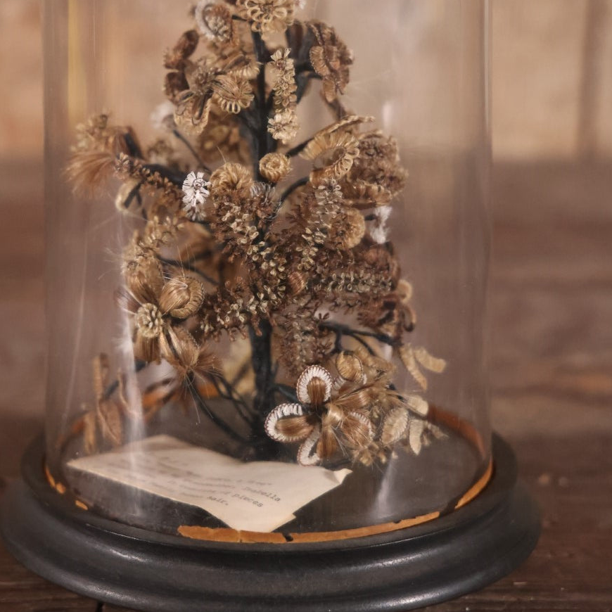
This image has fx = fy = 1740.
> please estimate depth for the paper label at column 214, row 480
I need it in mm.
approximately 630 millimetres
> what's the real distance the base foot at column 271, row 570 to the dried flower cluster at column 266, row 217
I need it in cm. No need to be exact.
approximately 12 centimetres
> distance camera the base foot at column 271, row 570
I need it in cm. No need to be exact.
approximately 58 centimetres
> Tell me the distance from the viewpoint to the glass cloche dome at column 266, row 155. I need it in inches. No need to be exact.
approximately 25 inches
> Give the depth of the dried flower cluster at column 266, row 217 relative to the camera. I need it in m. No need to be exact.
approximately 0.62 metres
